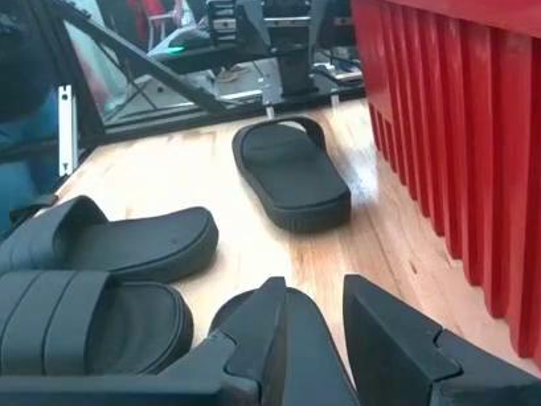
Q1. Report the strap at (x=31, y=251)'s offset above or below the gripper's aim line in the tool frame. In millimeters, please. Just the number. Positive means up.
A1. -94

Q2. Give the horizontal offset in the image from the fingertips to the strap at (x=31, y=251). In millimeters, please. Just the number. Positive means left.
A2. 211

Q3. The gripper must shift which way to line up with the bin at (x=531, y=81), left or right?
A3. right

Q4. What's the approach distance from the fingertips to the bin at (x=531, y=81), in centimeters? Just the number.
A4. 6.3

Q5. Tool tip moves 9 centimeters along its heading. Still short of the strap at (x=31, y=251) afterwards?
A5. yes

